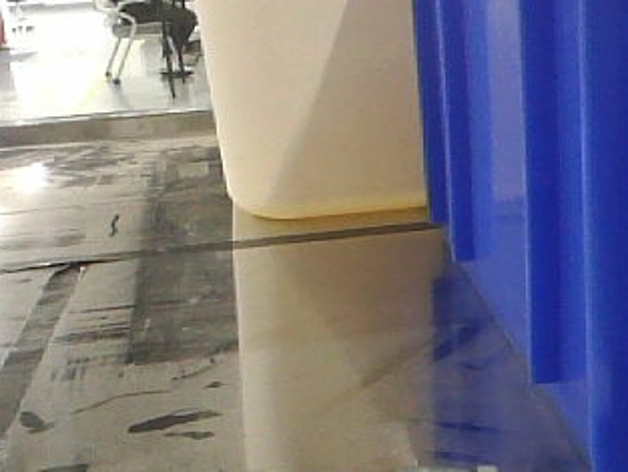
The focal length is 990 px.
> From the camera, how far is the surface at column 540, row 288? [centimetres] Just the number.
31.7
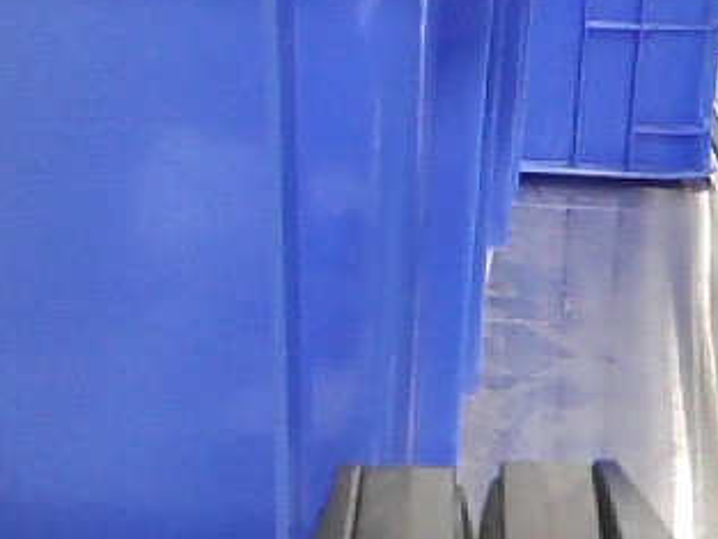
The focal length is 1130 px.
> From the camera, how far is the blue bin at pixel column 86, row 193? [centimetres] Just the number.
23.6
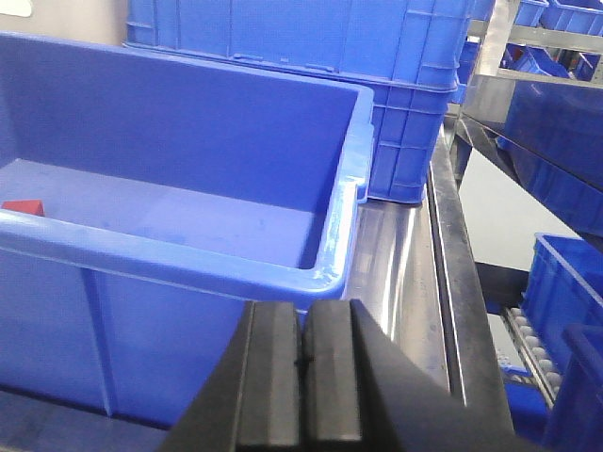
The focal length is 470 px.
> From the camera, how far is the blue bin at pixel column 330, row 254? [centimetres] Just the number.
24.6
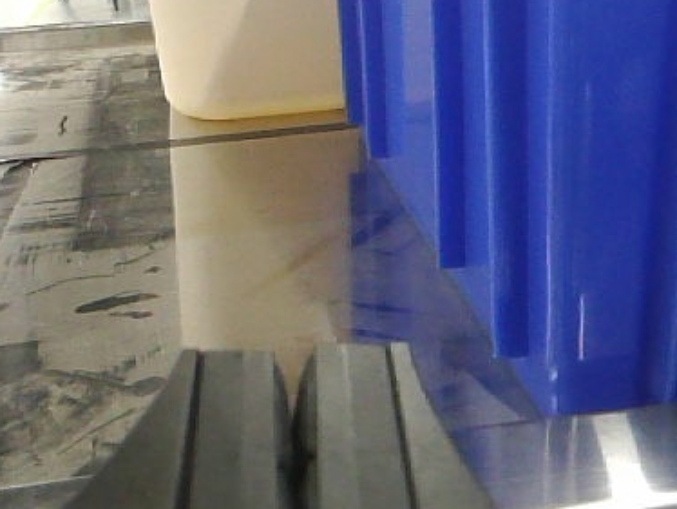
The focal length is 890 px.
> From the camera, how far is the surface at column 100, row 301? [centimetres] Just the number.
37.3
